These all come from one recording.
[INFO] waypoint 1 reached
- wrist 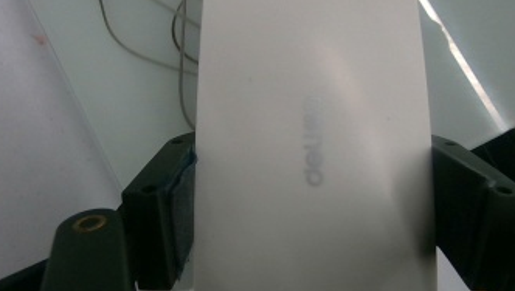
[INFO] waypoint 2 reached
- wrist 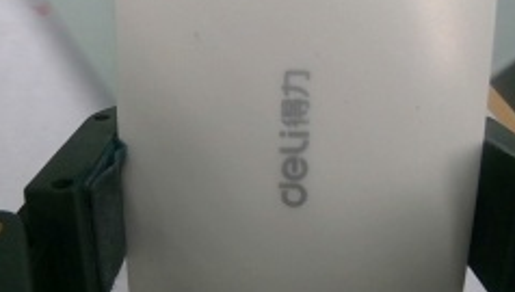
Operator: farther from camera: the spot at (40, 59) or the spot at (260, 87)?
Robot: The spot at (40, 59).
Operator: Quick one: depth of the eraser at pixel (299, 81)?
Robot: 7.7 centimeters.
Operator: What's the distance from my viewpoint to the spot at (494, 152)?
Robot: 8.2 centimeters.
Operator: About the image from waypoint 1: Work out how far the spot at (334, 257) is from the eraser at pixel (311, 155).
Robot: 2.6 centimeters.
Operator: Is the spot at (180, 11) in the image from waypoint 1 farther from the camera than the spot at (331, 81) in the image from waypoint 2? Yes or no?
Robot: Yes.
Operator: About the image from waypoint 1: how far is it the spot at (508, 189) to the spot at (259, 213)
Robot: 5.6 centimeters.
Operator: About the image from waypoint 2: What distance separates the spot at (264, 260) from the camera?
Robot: 8.4 centimeters.
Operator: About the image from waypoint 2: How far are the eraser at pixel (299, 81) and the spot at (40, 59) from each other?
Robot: 14.9 centimeters.
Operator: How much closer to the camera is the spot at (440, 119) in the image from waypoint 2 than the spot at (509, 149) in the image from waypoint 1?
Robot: 98.8 centimeters.
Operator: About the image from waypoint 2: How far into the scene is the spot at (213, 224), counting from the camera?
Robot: 8.4 centimeters.
